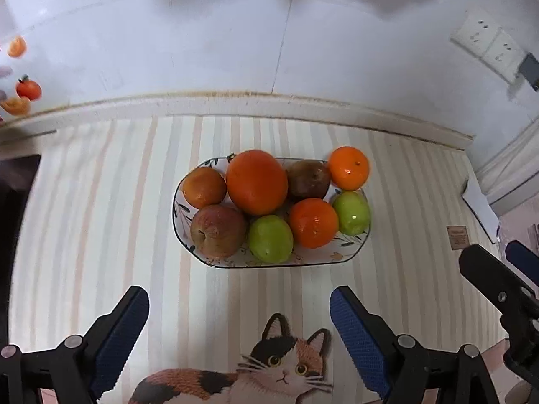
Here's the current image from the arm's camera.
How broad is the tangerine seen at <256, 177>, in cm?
approx. 7.5 cm
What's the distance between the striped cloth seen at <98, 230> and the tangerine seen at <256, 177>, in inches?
approx. 9.4 in
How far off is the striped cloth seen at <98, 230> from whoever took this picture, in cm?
approx. 33.7 cm
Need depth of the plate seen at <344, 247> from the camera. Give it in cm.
approx. 33.2 cm
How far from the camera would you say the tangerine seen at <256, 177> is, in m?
approx. 0.294 m
